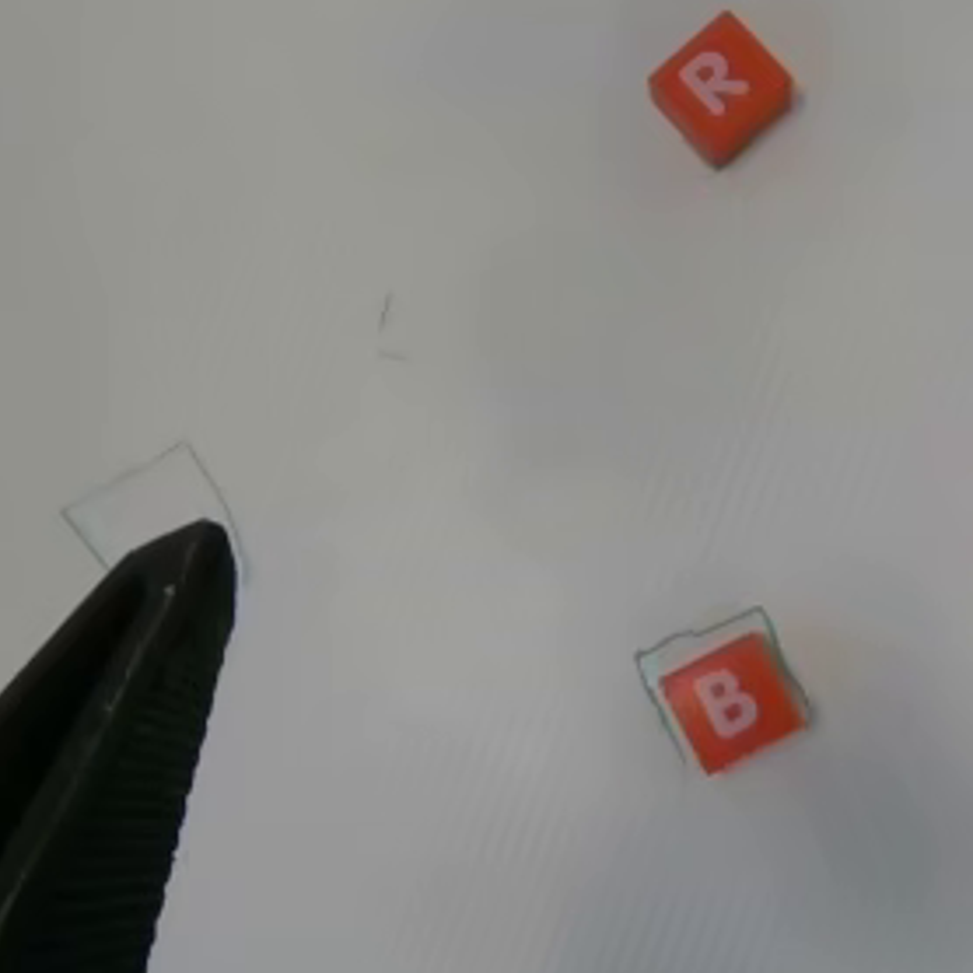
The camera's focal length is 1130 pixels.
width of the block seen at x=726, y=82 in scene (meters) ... 0.03
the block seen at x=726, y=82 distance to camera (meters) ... 0.32
